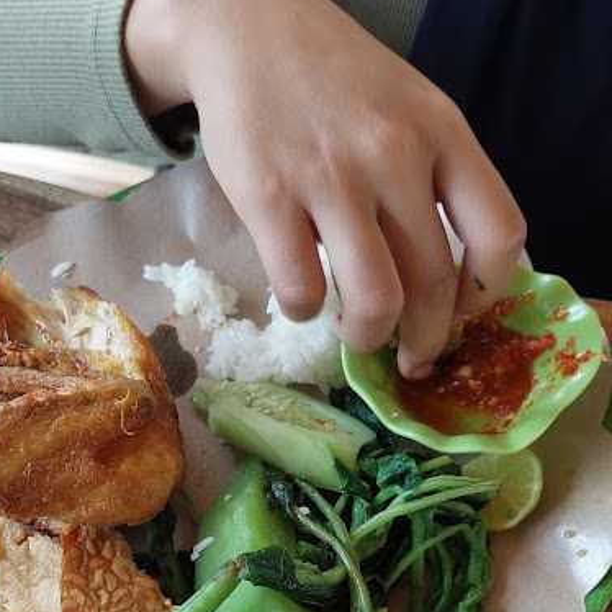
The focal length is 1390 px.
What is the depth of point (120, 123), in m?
0.487
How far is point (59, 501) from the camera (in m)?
0.416
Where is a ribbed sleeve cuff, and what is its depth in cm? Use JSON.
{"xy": [113, 46], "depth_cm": 46.4}
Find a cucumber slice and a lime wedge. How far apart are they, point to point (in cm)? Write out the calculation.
Cucumber slice: at (249, 604), depth ≈ 40.4 cm
Lime wedge: at (511, 486), depth ≈ 43.3 cm
Gap across the image ≈ 8.9 cm
Depth gap = 43.3 - 40.4 = 2.9 cm
Straight-line distance = √(gap across the image² + depth gap²) = √(8.9² + 2.9²) = 9.4 cm
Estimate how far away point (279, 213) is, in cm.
40.4
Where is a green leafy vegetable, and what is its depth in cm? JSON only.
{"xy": [357, 580], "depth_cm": 40.8}
